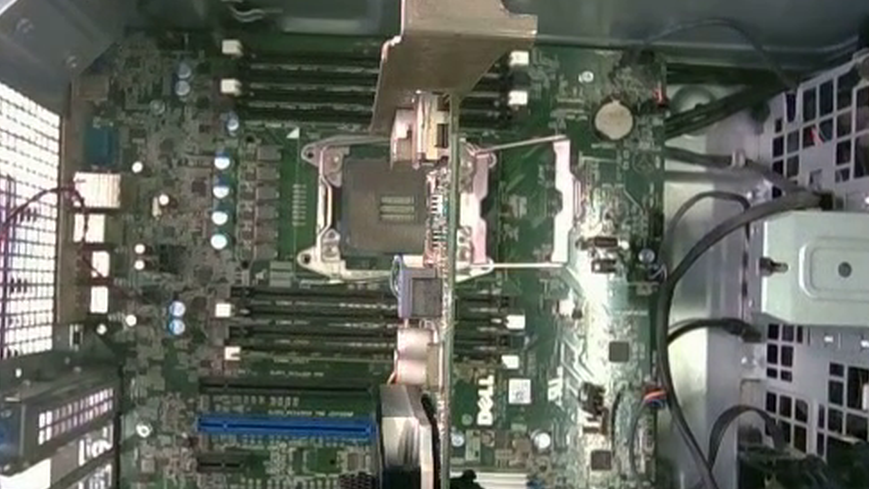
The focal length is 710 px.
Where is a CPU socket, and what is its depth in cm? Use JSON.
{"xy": [369, 197], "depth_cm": 37.2}
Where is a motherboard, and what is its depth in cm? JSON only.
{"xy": [258, 246], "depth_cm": 37.1}
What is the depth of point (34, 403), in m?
0.27
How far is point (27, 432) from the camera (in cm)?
26.6
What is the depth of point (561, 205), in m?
0.32
